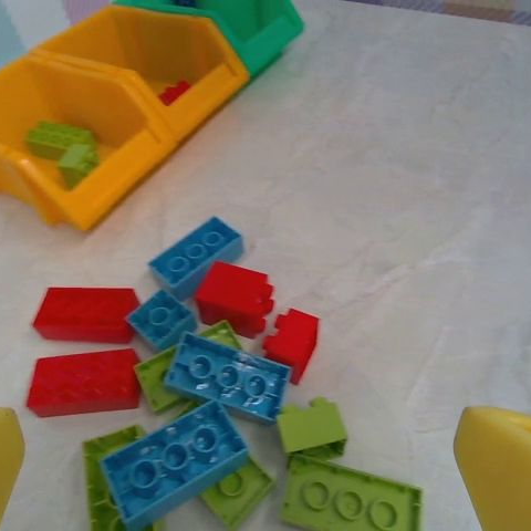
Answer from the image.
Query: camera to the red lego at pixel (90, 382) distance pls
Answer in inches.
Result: 10.1 inches.
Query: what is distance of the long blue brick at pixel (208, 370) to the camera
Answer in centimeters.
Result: 24.4 centimeters.
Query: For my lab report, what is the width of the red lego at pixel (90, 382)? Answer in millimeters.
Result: 34 millimeters.
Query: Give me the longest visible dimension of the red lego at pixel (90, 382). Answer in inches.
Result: 2.5 inches.
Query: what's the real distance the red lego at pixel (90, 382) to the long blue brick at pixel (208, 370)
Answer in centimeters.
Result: 7.3 centimeters.
